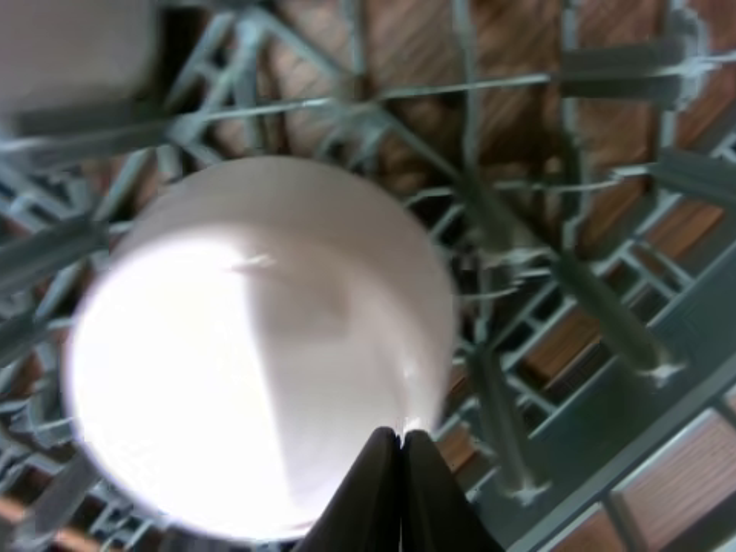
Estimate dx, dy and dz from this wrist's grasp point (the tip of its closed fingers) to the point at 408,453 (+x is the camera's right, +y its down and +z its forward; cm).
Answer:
(0.1, -0.5, -1.3)

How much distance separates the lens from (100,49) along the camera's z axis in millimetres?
129

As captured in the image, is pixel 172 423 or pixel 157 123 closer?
pixel 172 423

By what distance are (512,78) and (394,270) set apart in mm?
90

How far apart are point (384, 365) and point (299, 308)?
2.5 cm

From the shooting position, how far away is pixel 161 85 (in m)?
0.173

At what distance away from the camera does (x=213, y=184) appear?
5.47 inches

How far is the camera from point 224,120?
0.605 feet

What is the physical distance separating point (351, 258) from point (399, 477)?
0.057 m

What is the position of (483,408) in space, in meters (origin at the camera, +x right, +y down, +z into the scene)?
(0.042, 0.048, 0.178)

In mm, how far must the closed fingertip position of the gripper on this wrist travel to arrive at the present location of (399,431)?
33

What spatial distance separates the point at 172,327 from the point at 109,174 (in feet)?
0.327

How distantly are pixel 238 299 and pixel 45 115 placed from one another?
0.200 feet

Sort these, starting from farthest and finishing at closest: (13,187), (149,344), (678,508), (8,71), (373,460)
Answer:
(13,187)
(678,508)
(149,344)
(8,71)
(373,460)

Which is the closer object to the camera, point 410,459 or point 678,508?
point 410,459

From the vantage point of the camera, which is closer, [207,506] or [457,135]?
[207,506]

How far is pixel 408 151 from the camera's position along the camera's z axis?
0.188 meters

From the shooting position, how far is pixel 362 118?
0.179m

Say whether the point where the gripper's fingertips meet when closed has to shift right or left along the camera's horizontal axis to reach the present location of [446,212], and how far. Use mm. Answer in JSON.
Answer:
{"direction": "right", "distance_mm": 25}

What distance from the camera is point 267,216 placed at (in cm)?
12.4

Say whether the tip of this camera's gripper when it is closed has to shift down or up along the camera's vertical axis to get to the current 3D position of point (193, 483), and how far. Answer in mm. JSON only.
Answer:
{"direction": "down", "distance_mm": 22}

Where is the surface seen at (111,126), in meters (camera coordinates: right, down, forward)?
(-0.070, -0.041, 0.140)

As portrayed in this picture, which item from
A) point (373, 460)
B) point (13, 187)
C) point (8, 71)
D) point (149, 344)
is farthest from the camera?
point (13, 187)

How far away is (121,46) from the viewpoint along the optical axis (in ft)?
0.450

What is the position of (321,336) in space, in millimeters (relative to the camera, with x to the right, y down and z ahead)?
(-11, 15, 122)

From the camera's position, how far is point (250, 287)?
0.120m

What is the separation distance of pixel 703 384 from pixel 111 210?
22.9cm
